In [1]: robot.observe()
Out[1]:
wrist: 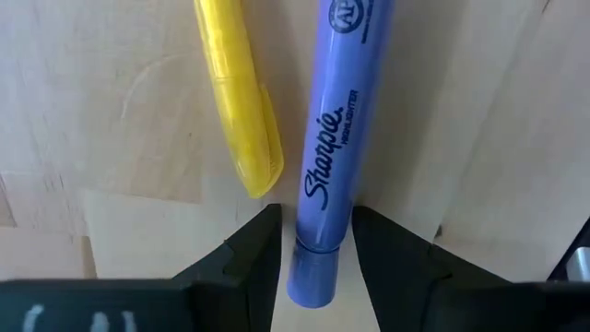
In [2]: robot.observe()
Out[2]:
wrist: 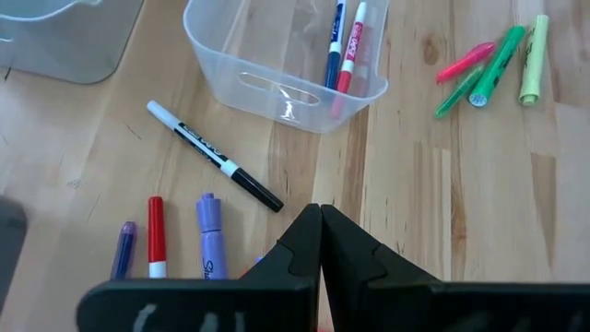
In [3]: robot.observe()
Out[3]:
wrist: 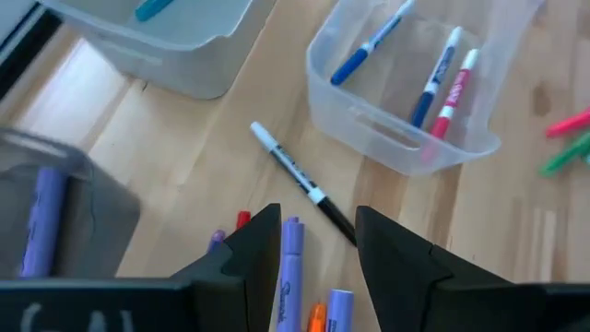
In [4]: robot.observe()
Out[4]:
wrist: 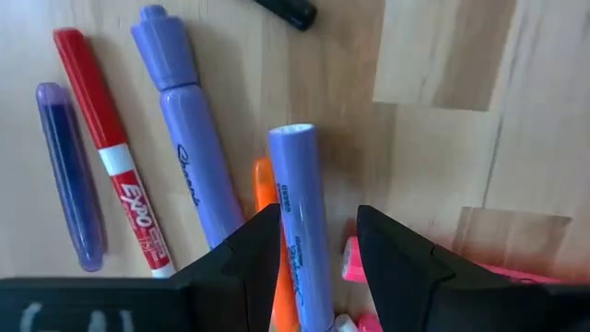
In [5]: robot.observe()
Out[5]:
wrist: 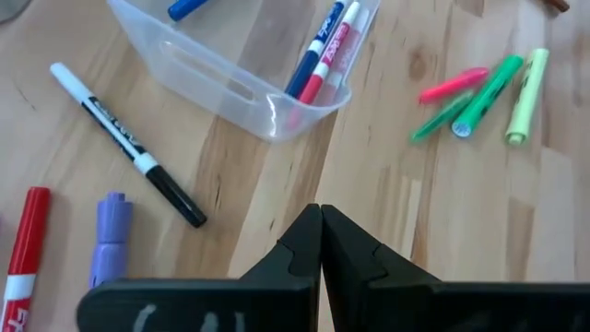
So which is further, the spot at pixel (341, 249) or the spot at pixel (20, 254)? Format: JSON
{"value": "spot at pixel (20, 254)"}
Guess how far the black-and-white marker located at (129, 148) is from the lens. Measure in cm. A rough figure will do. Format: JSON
{"value_cm": 18}
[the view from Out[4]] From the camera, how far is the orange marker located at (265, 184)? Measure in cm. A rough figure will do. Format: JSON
{"value_cm": 12}
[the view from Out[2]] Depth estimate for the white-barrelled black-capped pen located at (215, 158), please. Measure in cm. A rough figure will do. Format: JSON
{"value_cm": 24}
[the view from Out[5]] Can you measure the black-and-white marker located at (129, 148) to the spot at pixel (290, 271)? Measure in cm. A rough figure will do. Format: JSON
{"value_cm": 16}
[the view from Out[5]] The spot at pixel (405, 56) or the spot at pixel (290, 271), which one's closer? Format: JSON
{"value": "spot at pixel (290, 271)"}
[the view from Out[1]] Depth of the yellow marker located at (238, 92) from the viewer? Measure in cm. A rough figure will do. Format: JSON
{"value_cm": 8}
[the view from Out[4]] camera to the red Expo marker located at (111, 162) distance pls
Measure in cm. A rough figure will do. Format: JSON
{"value_cm": 13}
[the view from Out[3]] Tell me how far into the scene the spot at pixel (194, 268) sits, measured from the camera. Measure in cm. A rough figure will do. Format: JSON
{"value_cm": 6}
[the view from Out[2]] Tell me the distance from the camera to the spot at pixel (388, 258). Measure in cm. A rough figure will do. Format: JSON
{"value_cm": 7}
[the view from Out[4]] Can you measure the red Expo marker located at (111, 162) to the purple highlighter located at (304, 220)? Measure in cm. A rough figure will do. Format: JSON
{"value_cm": 9}
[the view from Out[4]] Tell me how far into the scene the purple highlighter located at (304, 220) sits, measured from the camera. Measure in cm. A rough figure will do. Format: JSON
{"value_cm": 11}
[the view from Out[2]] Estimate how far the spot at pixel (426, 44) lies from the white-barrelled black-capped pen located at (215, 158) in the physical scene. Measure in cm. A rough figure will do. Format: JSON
{"value_cm": 26}
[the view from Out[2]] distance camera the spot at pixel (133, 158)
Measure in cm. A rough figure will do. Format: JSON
{"value_cm": 23}
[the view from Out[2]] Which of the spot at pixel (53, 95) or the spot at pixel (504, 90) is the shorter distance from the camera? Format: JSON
{"value": "spot at pixel (53, 95)"}
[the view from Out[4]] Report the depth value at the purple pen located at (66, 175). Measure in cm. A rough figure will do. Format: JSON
{"value_cm": 13}
